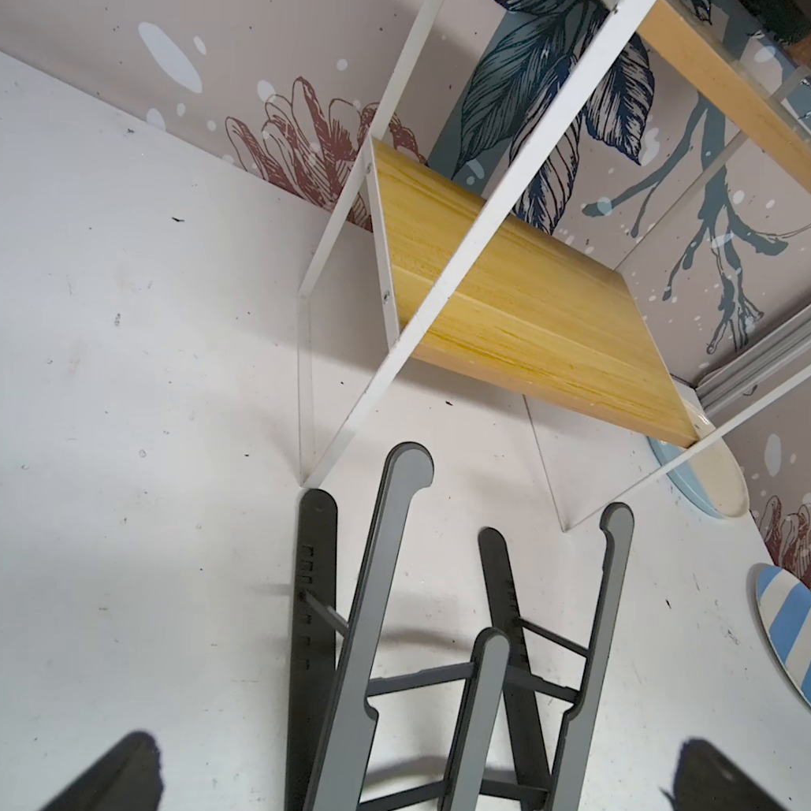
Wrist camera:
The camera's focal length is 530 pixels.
1. Is the black metal folding stand seen at (x=329, y=733) less than 150 mm from the gripper's fingertips?
A) No B) Yes
A)
